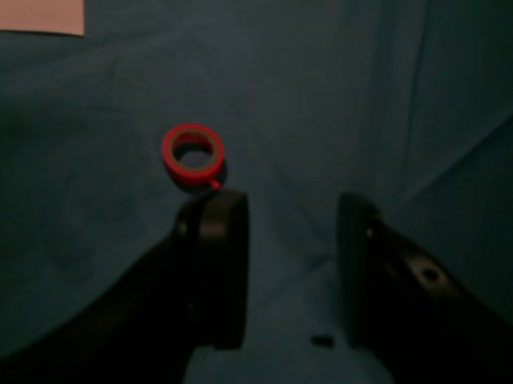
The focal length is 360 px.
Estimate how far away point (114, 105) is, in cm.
27.7
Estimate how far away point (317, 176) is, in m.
0.320
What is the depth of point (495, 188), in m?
0.396
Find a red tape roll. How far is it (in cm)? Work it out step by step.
Position in the image: (191, 133)
Edge pixels: (163, 151), (223, 158)
Apparent size = √((223 - 163)² + (158 - 151)²) = 60 px
Physical size ≈ 4.4 cm
Depth = focal length × physical size / apparent size = 360 × 4.4 / 60 = 26.4 cm
